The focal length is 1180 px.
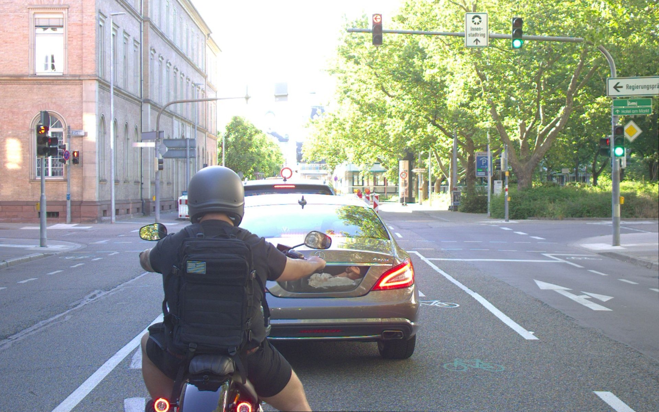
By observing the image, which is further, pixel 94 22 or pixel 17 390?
pixel 94 22

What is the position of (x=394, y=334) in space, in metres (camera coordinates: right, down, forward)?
(0.53, 1.02, 9.17)

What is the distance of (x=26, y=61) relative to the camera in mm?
48295

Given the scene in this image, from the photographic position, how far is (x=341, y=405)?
8.12 metres

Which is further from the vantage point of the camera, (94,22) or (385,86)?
(385,86)

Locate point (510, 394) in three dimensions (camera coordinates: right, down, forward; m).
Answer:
(1.35, 1.42, 8.69)

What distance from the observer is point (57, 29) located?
48.9 m

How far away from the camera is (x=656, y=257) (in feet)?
81.7

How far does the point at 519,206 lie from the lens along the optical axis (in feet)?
181

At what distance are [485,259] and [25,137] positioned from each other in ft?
93.7

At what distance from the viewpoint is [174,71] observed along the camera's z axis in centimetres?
6703

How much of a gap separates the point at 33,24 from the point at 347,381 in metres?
41.8

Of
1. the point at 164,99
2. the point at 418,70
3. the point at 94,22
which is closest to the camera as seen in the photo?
the point at 94,22

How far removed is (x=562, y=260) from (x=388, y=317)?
16451 millimetres

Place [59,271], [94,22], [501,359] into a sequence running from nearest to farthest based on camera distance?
[501,359] → [59,271] → [94,22]

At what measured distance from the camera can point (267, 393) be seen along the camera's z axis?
5184 mm

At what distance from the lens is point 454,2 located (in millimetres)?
52671

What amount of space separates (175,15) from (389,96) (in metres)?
16.4

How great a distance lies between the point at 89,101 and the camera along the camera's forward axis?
48.3 meters

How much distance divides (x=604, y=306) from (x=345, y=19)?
61133mm

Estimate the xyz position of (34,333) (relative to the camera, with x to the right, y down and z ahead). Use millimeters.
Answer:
(-3140, 1401, 12620)

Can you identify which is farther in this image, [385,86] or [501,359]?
[385,86]

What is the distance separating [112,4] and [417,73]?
25.4 meters
